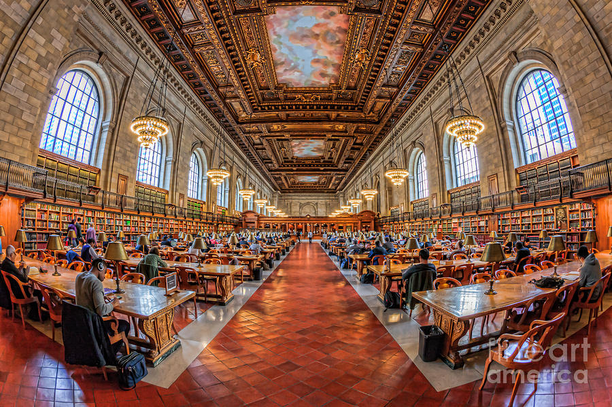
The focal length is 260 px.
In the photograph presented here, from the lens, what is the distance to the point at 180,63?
1172 centimetres

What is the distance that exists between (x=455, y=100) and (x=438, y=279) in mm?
12953

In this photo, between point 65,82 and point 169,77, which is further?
point 169,77

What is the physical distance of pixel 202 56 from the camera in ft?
36.8

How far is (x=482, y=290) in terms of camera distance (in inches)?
122

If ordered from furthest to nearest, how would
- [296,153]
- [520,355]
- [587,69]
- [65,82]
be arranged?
[296,153] → [65,82] → [587,69] → [520,355]

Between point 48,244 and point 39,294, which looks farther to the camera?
point 48,244

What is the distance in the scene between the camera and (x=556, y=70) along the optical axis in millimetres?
8375

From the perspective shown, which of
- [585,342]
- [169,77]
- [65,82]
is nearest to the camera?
[585,342]

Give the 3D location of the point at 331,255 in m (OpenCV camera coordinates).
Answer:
(1.35, 2.77, 13.52)

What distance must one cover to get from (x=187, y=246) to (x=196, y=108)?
1041 cm

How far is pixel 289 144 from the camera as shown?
75.9ft

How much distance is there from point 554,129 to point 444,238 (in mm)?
6822

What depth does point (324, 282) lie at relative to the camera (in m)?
6.75

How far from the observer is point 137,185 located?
12797 mm

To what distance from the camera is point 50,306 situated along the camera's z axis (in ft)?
9.25

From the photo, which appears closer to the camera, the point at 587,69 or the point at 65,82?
the point at 587,69

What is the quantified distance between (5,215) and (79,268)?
4167 mm

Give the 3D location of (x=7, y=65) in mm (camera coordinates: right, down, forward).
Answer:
(-7851, -3626, 6707)

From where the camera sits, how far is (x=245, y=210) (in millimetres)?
30844

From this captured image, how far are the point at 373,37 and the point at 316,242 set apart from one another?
2109 cm

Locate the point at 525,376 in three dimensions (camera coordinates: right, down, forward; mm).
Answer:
(1886, 1481, 2189)

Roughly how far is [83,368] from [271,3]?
1031cm
